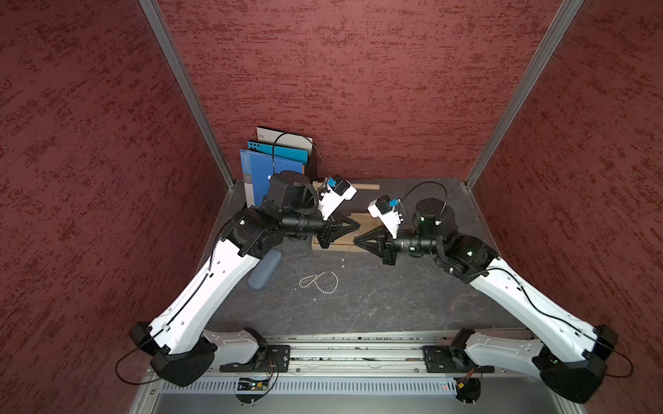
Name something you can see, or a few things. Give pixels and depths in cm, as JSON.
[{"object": "pearl necklace", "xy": [327, 282], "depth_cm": 91.2}]
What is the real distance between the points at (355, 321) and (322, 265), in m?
0.233
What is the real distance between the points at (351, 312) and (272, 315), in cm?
26.4
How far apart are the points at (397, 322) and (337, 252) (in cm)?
32.7
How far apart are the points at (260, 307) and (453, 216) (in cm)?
69.6
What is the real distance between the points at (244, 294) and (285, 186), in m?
0.618
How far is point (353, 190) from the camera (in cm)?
51.4
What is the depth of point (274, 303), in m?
0.865
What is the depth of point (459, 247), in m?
0.493
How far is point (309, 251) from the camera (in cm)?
99.5
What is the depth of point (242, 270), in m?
0.420
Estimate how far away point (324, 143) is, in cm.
109.6
